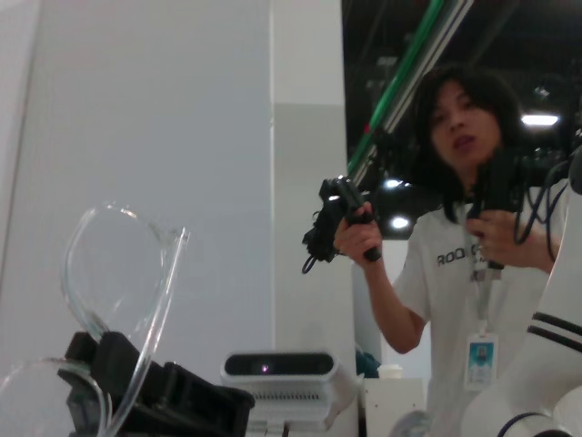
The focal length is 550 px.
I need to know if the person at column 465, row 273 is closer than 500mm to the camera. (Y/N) N
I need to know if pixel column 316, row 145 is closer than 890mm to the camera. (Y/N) N
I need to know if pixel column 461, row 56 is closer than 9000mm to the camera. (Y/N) Y
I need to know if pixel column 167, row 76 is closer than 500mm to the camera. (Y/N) N
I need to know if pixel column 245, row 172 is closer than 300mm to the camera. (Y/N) N
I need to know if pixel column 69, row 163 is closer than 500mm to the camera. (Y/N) N
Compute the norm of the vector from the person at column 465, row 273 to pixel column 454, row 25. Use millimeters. 3006mm
